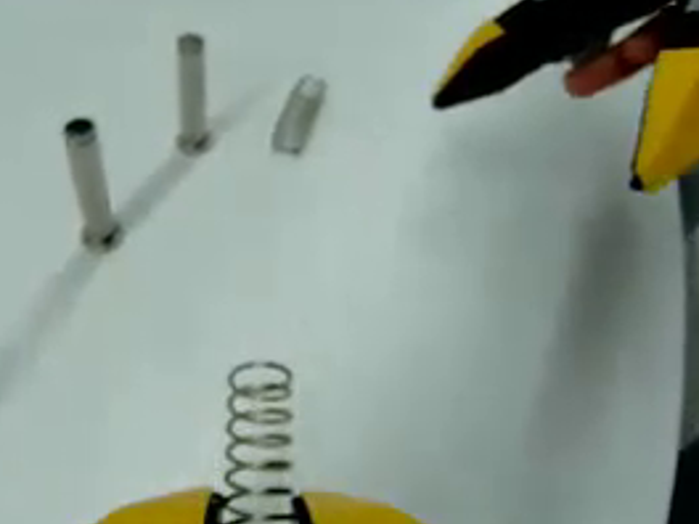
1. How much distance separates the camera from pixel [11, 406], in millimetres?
~162 mm.
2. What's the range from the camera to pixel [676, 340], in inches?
~9.3 in.
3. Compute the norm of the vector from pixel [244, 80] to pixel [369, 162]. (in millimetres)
~91 mm.
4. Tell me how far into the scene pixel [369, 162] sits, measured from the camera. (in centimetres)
~27.2 cm.
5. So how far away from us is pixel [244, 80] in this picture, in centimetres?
~30.1 cm.
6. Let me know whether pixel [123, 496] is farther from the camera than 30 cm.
No.
